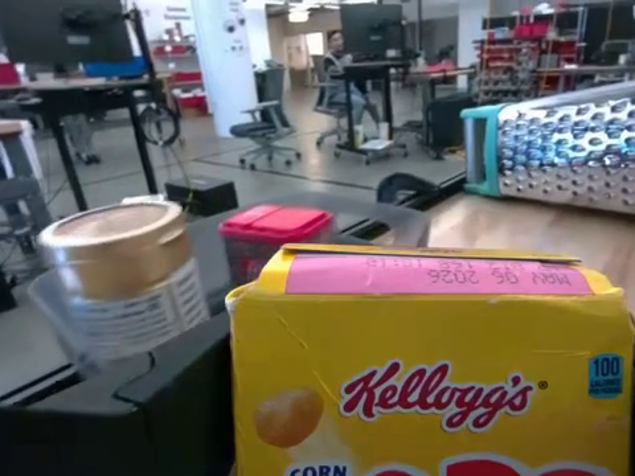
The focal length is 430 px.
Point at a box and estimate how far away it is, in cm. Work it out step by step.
Location: (433, 361)
Edges: (233, 360), (631, 360)
Apparent size = 631 - 233 = 398 px
Actual size: about 6.9 cm
Distance from the camera = focal length * actual size / apparent size = 430 * 6.9 / 398 = 7.5 cm
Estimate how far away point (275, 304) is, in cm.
7.4
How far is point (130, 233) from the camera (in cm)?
17.9
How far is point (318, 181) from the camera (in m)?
3.69
